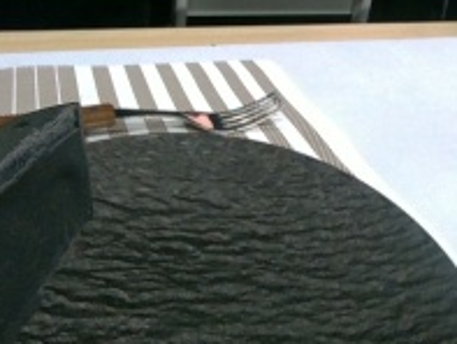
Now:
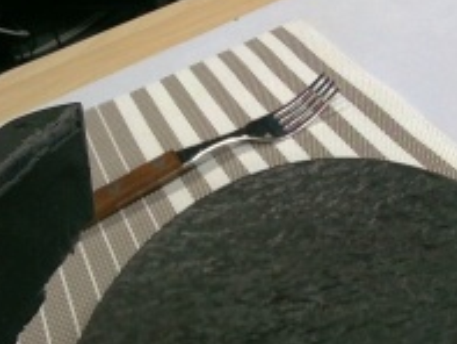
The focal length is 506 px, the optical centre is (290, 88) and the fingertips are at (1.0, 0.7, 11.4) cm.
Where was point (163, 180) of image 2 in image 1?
[91, 125]
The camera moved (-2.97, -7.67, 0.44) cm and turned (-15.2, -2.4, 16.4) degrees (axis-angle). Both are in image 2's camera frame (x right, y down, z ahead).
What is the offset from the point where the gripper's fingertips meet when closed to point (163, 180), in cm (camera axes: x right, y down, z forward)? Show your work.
Match in image 1: (91, 125)
Lens distortion: small
Without the rotation = (91, 125) rotated by (15.2, 2.4, -16.4) degrees = (114, 43)
Parallax in y = 43 - 180 = -137 px
Pixels from centre = 43 - 88 = -45 px
Depth = (focal length × move down - pixels from centre × move ahead) / parallax = (506 × (-7.67) - (-45) × 0.44) / (-137) = (-3881.02 - (-19.8)) / (-137) = -3861.22 / (-137) = 28.2 cm
Right of the camera = (x - centre x) × depth / focal length = (163 - 290) × 28.2 / 506 = -7.1 cm
Down from the camera = (y - centre y) × depth / focal length = (180 - 88) × 28.2 / 506 = 5.1 cm
From the fingertips = (right, down, depth) - fingertips = (-7.1, 5.1, 28.2) - (1.0, 0.7, 11.4) = (-8.1, 4.4, 16.8) cm
Between the fingers? no
